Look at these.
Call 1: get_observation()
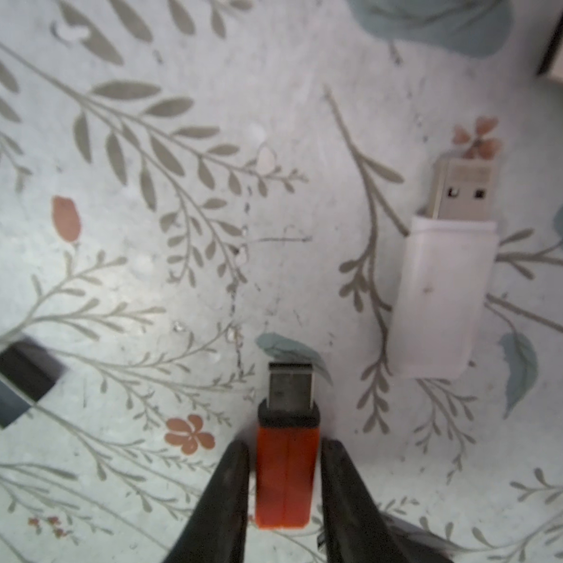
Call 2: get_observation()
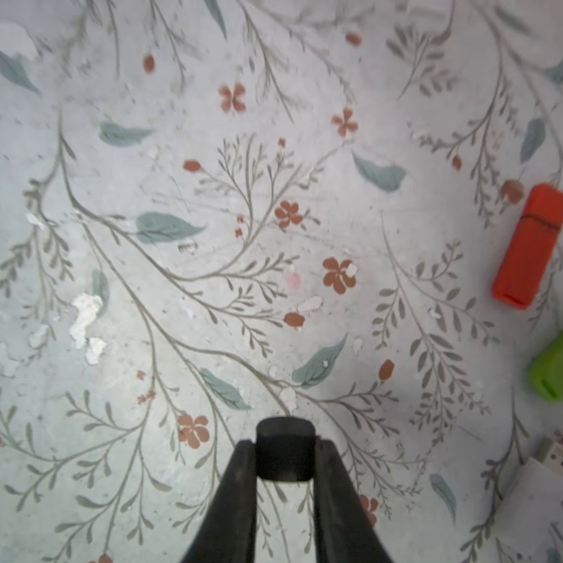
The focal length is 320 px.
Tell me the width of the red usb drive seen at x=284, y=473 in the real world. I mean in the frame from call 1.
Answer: About 0.02m, judging by the image.
